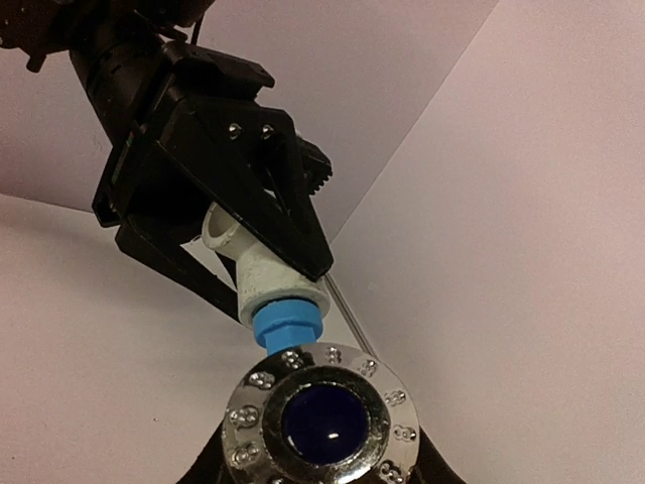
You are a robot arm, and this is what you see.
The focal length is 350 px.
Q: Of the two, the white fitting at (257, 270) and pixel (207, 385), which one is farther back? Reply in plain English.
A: Pixel (207, 385) is the more distant one.
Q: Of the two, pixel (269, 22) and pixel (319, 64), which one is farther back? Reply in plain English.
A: Pixel (319, 64) is the more distant one.
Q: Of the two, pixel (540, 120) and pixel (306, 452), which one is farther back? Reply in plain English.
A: Pixel (540, 120) is the more distant one.
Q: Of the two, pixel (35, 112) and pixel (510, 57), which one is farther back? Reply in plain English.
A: Pixel (510, 57) is the more distant one.
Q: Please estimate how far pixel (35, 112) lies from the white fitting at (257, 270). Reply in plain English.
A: Estimated: 48.9 cm.
